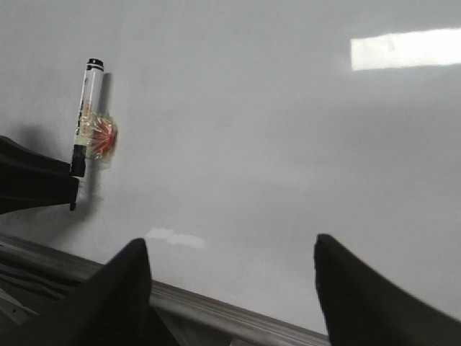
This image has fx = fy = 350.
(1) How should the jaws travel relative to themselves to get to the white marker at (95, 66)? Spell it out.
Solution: Left twelve centimetres, then up four centimetres, then forward twenty-four centimetres
